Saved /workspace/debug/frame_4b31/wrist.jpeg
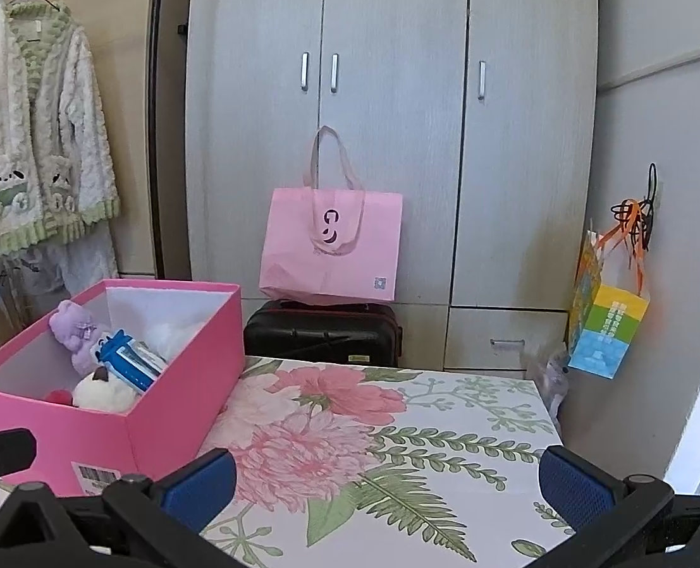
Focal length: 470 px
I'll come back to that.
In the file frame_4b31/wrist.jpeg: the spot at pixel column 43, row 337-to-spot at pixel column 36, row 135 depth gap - 21 in
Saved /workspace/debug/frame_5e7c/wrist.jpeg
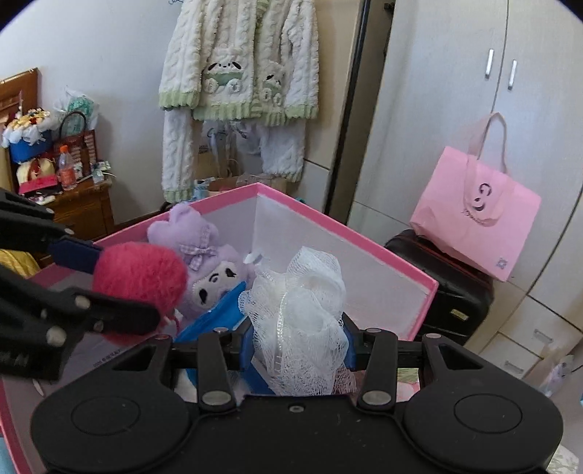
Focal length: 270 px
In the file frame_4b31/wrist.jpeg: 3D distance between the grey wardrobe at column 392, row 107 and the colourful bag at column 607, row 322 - 27 in
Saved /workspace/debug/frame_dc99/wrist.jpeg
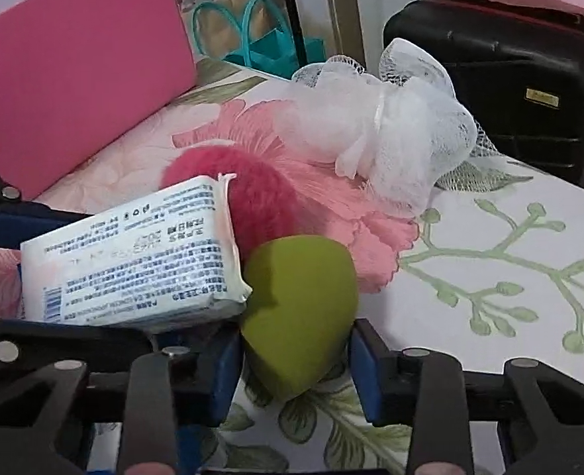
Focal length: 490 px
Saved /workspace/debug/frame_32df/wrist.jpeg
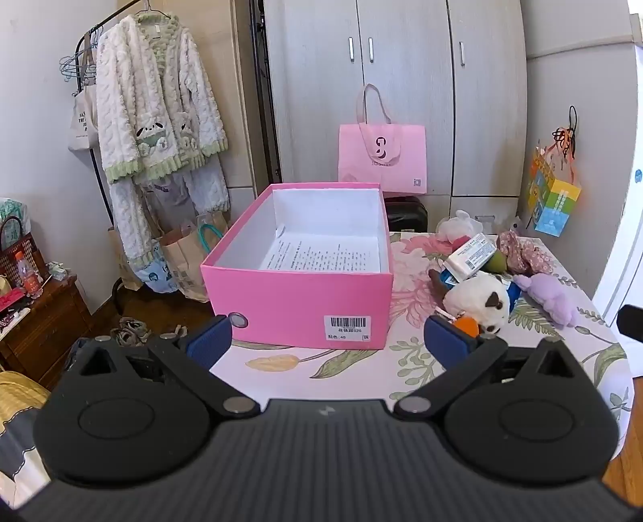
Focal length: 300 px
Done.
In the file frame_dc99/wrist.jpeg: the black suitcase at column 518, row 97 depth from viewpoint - 24 in
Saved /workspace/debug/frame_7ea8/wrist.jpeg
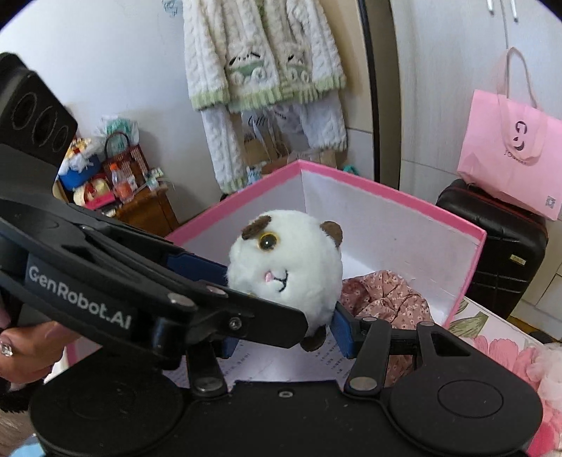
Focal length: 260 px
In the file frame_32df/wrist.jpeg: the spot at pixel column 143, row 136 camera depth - 32 in
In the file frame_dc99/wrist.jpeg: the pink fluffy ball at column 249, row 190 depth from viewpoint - 7 in
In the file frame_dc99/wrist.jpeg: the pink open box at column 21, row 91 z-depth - 9 in
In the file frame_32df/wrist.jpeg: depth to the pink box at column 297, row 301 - 12 in
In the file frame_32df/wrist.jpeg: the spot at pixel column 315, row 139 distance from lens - 44 in
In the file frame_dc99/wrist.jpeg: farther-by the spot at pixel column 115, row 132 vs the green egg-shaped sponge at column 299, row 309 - 6 in
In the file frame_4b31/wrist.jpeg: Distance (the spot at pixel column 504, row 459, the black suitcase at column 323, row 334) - 26 in
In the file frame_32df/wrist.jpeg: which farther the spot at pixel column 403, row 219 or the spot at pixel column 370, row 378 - the spot at pixel column 403, row 219
